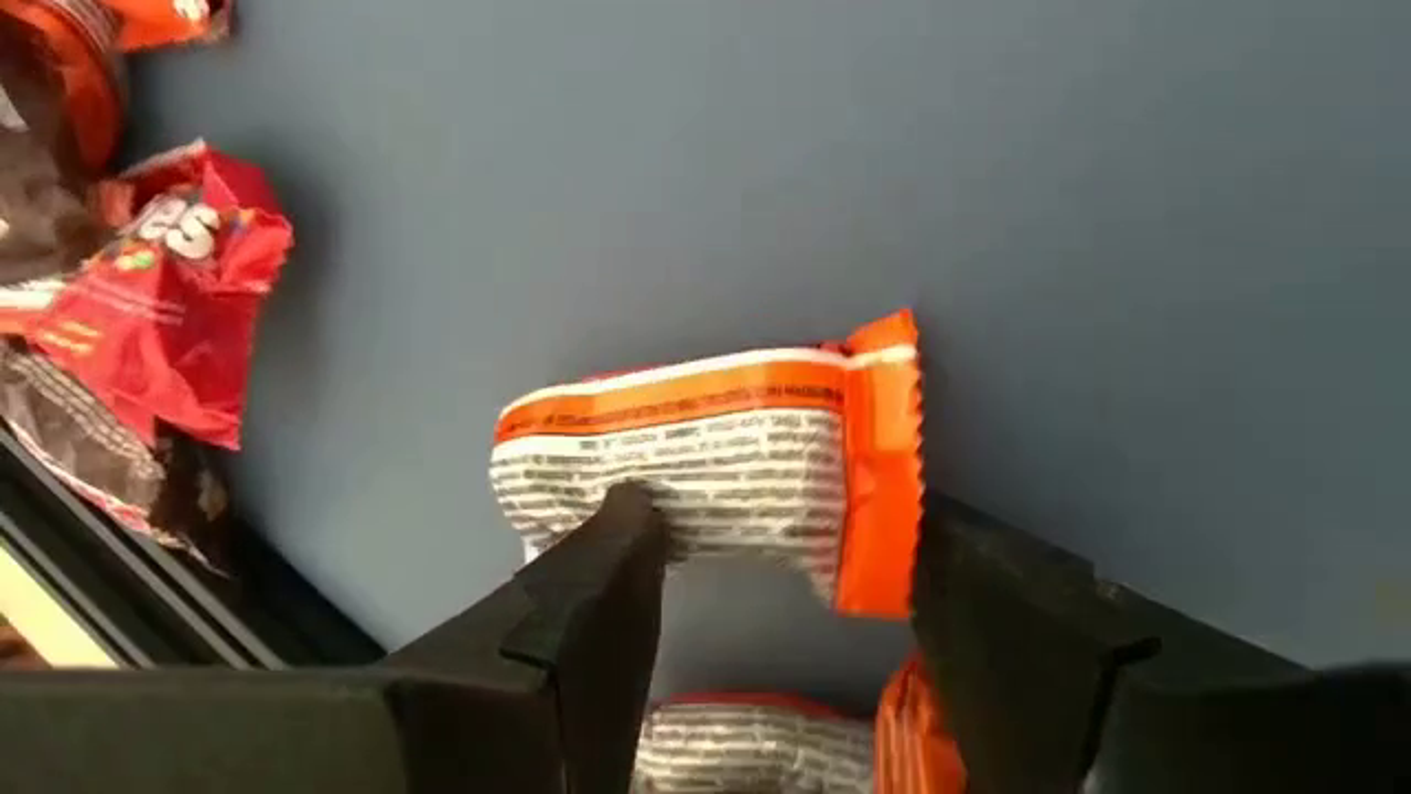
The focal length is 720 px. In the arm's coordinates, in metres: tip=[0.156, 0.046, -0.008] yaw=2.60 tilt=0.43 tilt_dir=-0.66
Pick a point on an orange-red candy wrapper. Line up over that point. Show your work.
Orange-red candy wrapper: pixel (766, 437)
Spot straight below the gripper: (777, 529)
Offset right in the image: about 0.002 m
Offset up in the image: about 0.019 m
Image right, in the arm's axes = (cos(yaw), sin(yaw)) = (cos(2.60), sin(2.60)) = (-0.857, 0.516)
Image up, in the arm's axes = (-sin(yaw), cos(yaw)) = (-0.516, -0.857)
Move = offset right * image right + offset up * image up = 0.002 * (-0.857, 0.516) + 0.019 * (-0.516, -0.857) = (-0.012, -0.015) m
Target = tip + move = (0.156, 0.046) + (-0.012, -0.015) = (0.144, 0.031) m
Distance to move = sqrt((-0.012)^2 + (-0.015)^2) = 0.019 m
Lined up before the move (within 0.02 m)? 0.019 < 0.02, so yes
